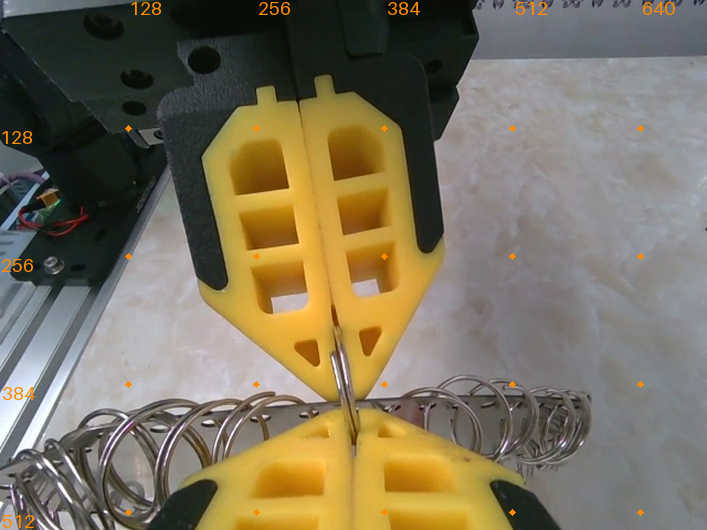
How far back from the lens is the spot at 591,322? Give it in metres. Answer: Roughly 0.282m.
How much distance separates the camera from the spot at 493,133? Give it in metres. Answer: Roughly 0.424m.
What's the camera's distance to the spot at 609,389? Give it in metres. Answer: Roughly 0.253m.
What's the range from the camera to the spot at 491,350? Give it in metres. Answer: Roughly 0.273m.
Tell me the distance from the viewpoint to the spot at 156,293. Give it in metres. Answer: Roughly 0.312m.
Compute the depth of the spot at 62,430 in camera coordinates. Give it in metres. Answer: Roughly 0.250m.
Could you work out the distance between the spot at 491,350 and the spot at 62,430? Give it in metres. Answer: Roughly 0.260m.
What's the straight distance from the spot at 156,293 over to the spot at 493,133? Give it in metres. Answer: Roughly 0.336m.
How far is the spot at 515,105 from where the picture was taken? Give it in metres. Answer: Roughly 0.455m.
